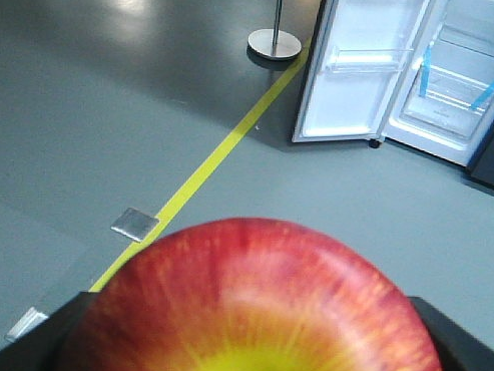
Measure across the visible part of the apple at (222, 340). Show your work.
Physical size ≈ 6.8 cm
Edges: (65, 340), (430, 340)
Apparent size = 430 - 65 = 365 px
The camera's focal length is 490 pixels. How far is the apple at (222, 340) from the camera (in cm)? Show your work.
Distance = focal length × physical size / apparent size = 490 × 6.8 / 365 = 9.1 cm
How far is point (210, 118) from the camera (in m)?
2.070
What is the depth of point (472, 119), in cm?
192.8
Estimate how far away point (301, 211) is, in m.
1.758
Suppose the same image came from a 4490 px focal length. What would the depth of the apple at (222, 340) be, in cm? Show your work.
Distance = focal length × physical size / apparent size = 4490 × 6.8 / 365 = 83.6 cm
